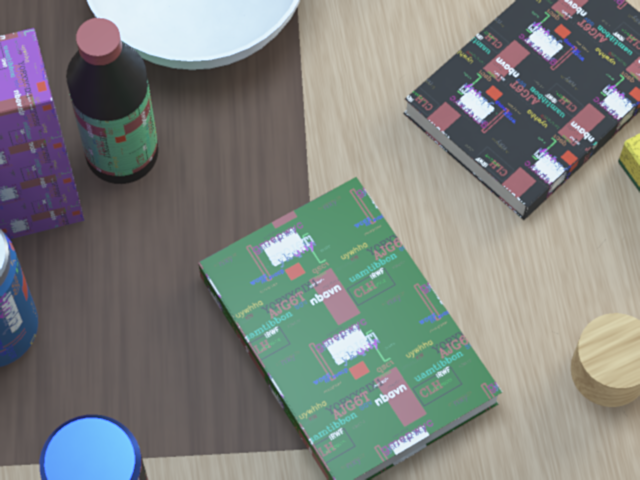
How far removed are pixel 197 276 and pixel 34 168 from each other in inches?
6.15

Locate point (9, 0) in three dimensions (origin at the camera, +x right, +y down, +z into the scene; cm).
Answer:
(-24.9, -19.2, 144.5)

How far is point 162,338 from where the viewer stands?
1329mm

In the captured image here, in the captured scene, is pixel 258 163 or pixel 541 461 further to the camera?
pixel 258 163

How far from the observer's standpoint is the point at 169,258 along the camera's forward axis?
135.5 cm

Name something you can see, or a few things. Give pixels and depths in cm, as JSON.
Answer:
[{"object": "cylinder", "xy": [608, 360], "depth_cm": 128.1}]

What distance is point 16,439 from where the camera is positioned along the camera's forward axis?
1297 millimetres

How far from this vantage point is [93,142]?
1.32m

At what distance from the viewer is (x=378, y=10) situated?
1444 mm

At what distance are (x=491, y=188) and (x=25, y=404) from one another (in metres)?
0.39

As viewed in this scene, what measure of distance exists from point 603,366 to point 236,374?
0.27 metres

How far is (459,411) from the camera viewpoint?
1279 millimetres

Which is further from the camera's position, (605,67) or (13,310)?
(605,67)

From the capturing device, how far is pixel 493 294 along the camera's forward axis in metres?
1.35

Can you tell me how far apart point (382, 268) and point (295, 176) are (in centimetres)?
11.3

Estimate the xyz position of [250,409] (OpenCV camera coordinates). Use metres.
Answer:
(-0.050, 0.123, 1.307)

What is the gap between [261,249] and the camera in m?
1.33
